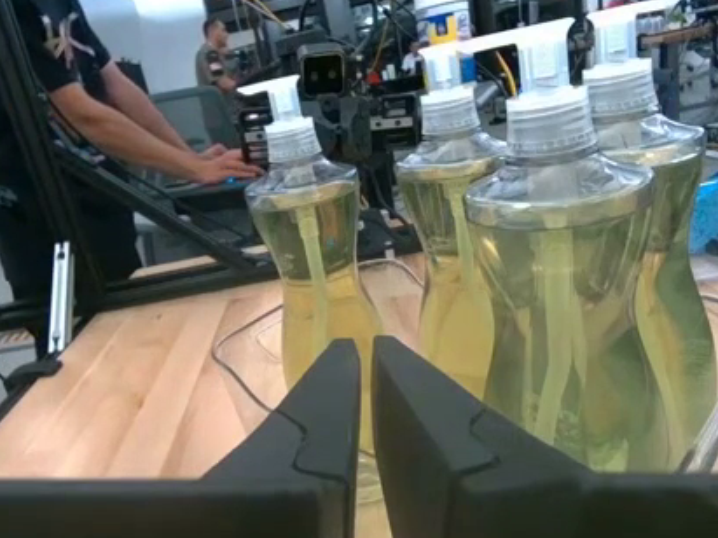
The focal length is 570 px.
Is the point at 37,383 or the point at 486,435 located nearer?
the point at 486,435

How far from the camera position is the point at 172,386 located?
53.0cm

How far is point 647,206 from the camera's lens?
189 millimetres

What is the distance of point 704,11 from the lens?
4369mm

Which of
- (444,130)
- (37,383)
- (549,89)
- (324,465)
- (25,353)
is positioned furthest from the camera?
(25,353)

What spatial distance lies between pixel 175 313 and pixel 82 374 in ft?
0.495

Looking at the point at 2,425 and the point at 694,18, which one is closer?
the point at 2,425

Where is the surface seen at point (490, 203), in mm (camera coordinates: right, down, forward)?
(44, -22, 195)

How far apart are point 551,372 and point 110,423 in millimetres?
414

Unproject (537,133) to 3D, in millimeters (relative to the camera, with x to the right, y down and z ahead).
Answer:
(58, -44, 189)

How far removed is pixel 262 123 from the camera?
56.3 centimetres

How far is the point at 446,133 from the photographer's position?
28.0 centimetres

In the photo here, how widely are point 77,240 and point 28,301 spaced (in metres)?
0.171

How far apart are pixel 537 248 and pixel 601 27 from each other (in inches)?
4.47

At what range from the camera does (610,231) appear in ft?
0.606

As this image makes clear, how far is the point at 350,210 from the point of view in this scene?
0.964ft

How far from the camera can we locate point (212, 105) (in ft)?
6.598

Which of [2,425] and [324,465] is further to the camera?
[2,425]

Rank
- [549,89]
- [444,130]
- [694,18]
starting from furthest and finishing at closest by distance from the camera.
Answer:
[694,18]
[444,130]
[549,89]

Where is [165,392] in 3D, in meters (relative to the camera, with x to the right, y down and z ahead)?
(-0.185, 0.117, 0.525)

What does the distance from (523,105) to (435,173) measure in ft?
0.273

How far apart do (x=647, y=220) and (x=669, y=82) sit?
18.679ft

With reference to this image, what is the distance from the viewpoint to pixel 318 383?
0.082m
